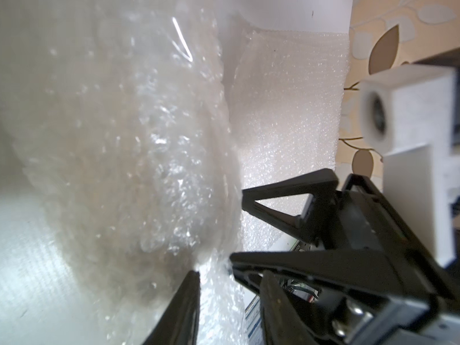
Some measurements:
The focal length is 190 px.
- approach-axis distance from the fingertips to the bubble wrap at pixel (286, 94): 24.9 centimeters.
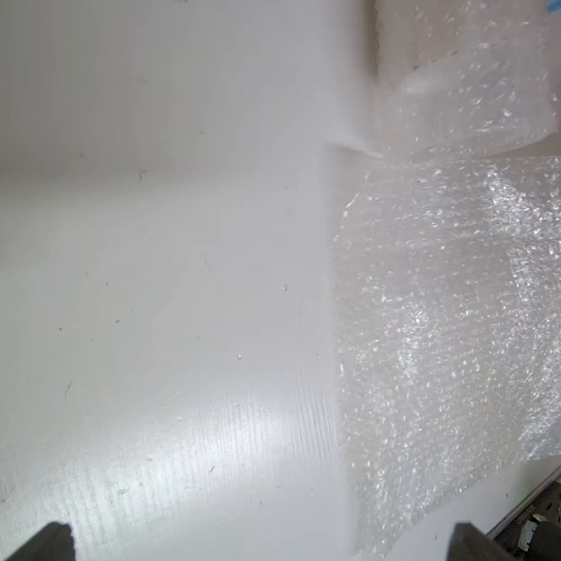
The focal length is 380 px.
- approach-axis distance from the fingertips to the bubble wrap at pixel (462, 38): 20.2 centimeters.
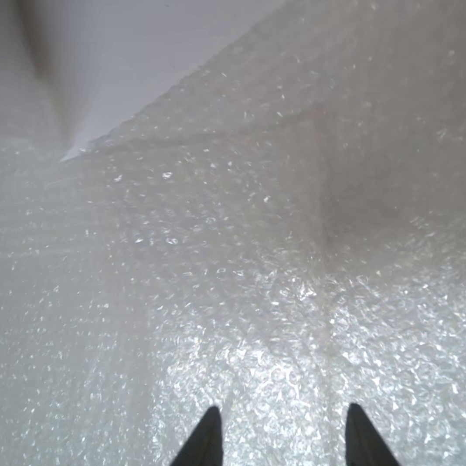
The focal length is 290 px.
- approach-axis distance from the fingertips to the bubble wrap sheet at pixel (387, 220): 8.1 centimeters.
